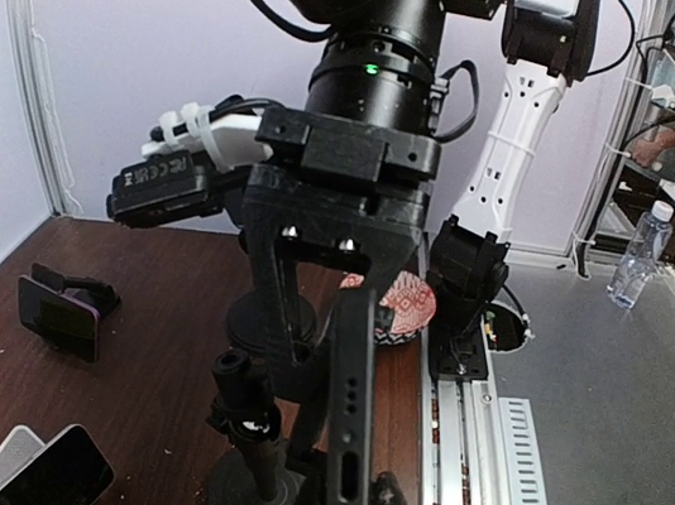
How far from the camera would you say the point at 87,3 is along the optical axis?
0.551m

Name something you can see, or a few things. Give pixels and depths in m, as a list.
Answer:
- phone (352, 424): 0.066 m

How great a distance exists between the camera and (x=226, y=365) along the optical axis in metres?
0.180

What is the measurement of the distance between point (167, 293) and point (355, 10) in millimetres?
497

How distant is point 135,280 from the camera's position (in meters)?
0.576

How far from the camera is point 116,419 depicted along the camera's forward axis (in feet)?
1.276

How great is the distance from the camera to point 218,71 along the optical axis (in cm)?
60.8

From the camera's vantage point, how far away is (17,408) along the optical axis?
1.234 ft

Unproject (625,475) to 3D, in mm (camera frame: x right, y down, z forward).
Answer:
(316, 241, 347)

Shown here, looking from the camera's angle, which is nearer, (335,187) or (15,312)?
(335,187)

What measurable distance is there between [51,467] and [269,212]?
321 millimetres

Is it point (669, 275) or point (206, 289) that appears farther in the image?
point (669, 275)

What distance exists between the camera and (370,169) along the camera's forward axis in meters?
0.135

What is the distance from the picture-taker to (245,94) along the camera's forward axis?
0.626 m

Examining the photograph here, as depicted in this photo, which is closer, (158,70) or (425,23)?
(425,23)

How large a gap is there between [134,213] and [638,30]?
26.08 inches

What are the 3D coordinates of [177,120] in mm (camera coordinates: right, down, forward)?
(-69, -57, 169)

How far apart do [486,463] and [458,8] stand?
1.298 ft
